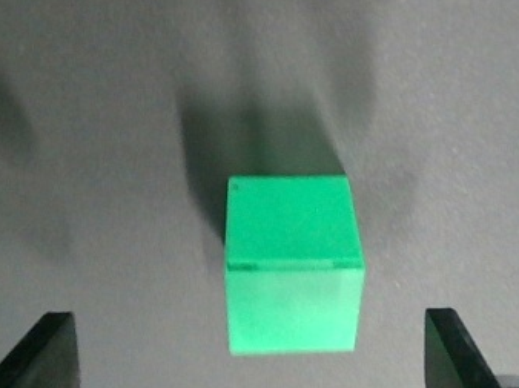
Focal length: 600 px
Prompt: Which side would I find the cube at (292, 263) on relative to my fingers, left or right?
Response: Right.

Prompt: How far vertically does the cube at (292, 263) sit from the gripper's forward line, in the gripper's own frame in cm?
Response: 3.1 cm up.

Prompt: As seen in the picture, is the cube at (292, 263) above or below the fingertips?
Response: Above.

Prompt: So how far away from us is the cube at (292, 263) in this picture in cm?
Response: 14.3 cm.

